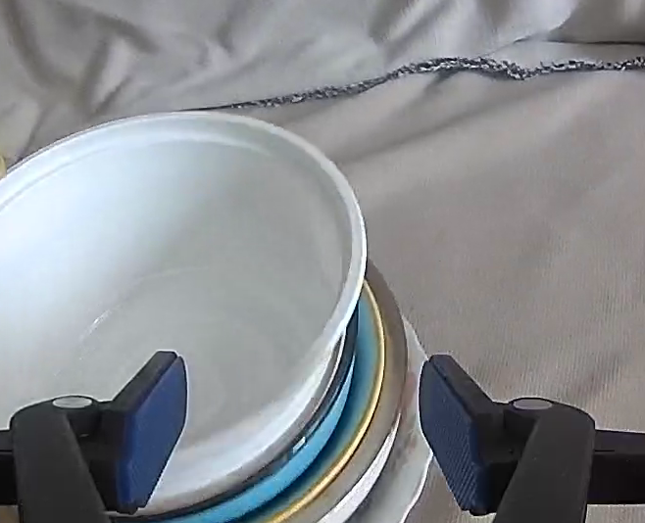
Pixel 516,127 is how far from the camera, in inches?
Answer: 17.7 inches.
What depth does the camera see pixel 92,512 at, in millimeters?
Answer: 70 millimeters.
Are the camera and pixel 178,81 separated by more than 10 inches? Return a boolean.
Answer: True
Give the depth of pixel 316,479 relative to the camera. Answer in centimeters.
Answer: 22.2 centimeters.
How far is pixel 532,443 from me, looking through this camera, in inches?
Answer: 3.4 inches.
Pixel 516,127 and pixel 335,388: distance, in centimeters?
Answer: 28.2 centimeters.
